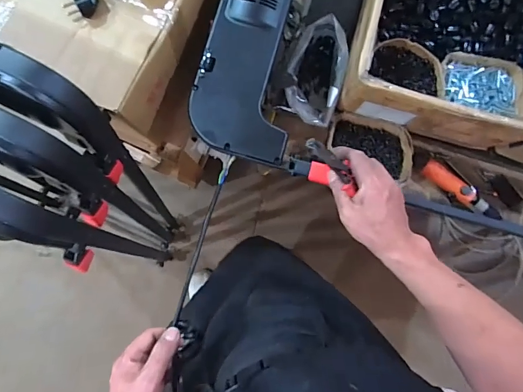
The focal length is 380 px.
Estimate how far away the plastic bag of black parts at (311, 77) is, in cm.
79.1
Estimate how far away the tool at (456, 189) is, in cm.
81.1
